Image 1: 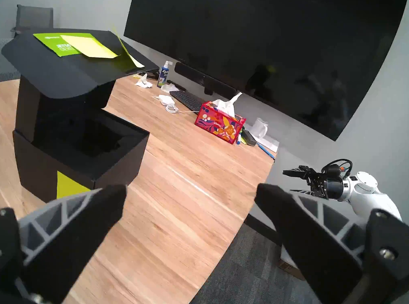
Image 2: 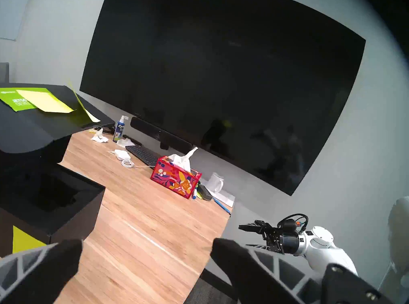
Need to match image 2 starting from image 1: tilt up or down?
Up.
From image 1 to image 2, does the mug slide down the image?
Yes.
